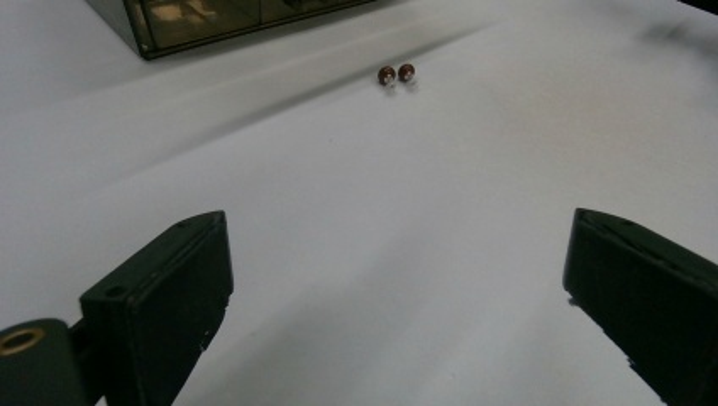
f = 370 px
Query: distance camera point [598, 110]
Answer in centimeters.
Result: about 26.4 cm
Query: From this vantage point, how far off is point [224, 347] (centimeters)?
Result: about 12.5 cm
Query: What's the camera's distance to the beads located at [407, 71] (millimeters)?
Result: about 239 mm
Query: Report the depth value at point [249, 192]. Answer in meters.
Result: about 0.168 m
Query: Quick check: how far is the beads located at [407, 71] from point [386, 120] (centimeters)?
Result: about 4.5 cm
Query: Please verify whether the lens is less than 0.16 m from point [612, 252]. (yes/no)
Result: yes
